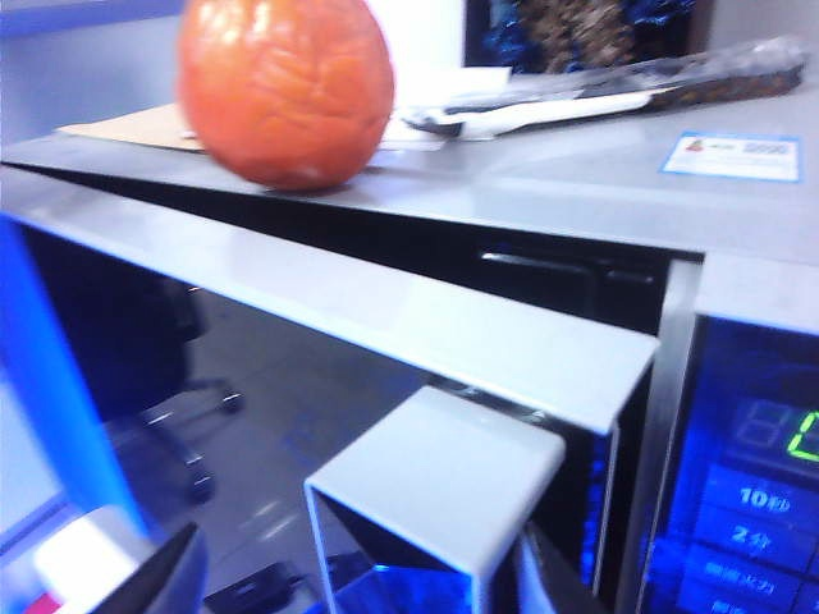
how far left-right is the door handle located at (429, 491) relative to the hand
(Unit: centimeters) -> 1.1 to the right
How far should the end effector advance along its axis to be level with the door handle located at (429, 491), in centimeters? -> 0.7
